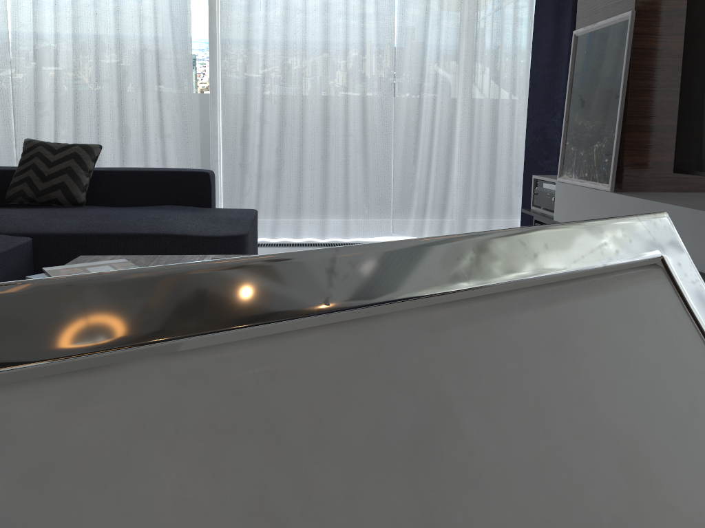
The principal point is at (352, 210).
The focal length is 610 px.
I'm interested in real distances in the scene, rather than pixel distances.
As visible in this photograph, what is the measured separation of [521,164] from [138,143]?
255 centimetres

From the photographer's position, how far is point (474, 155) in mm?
4090

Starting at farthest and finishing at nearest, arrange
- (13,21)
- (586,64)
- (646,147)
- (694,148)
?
(13,21)
(586,64)
(646,147)
(694,148)

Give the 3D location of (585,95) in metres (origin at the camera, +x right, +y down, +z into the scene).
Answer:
(1.03, -0.51, 2.69)

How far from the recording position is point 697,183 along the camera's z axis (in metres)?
2.46

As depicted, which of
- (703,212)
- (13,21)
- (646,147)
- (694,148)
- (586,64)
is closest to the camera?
(703,212)

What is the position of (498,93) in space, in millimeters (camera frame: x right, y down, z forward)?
(963, -769, 4003)

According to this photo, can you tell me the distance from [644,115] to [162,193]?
7.85 feet

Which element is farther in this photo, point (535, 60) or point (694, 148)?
point (535, 60)

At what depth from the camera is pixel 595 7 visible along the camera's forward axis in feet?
8.67

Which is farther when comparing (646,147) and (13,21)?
(13,21)

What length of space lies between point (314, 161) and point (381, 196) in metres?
0.50

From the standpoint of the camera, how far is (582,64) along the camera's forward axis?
8.99 ft

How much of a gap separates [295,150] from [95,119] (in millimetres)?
1277

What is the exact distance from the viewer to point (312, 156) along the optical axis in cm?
401

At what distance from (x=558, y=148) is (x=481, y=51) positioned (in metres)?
0.83

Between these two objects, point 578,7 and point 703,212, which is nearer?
point 703,212

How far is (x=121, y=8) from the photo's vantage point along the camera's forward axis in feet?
12.4

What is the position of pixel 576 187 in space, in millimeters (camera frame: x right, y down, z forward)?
(994, -100, 2698)

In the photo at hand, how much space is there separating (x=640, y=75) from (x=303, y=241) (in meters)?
2.31

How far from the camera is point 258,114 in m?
3.92

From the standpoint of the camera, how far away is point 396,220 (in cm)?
409

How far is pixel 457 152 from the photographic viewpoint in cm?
408
